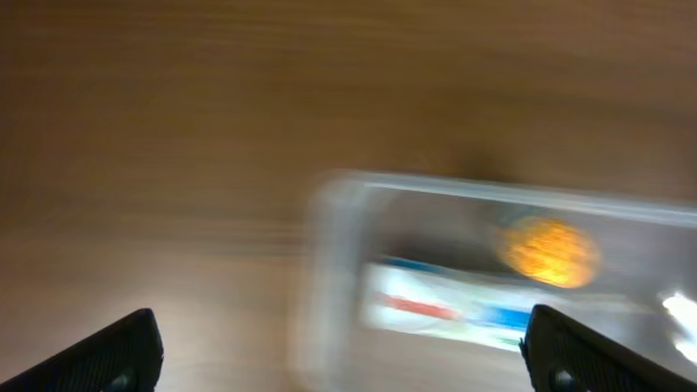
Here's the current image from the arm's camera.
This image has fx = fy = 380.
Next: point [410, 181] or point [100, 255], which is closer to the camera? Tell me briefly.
I'd say point [410, 181].
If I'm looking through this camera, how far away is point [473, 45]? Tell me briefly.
It's about 10.7 inches away.
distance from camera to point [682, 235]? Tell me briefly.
Approximately 10.6 inches.
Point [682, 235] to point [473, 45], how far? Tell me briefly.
Close to 7.9 inches.
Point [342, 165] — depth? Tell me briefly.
It's 11.9 inches away.
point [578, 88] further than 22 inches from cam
no
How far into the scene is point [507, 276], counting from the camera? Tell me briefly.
It's about 11.6 inches away.
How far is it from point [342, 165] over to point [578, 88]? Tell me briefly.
~7.0 inches
